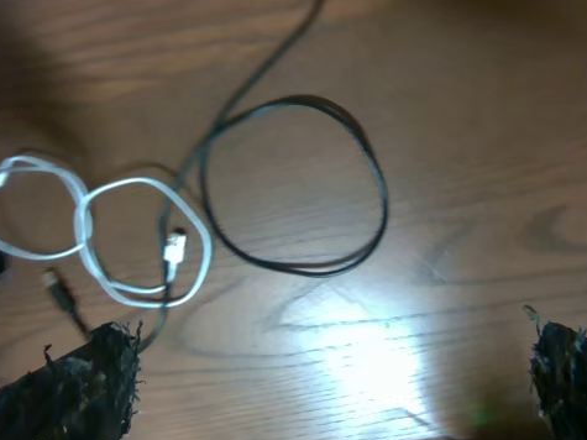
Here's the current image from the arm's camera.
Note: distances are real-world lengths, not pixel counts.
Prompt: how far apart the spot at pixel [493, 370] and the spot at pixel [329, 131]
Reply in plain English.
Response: The distance separating the spot at pixel [493, 370] and the spot at pixel [329, 131] is roughly 0.246 m.

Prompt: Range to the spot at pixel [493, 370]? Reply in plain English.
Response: The range from the camera to the spot at pixel [493, 370] is 0.331 m.

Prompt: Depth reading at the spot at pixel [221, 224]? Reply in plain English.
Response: Along the camera's viewing axis, the spot at pixel [221, 224] is 0.352 m out.

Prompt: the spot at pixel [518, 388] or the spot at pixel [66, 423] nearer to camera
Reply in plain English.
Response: Checking the spot at pixel [518, 388] against the spot at pixel [66, 423], the one with less depth is the spot at pixel [66, 423].

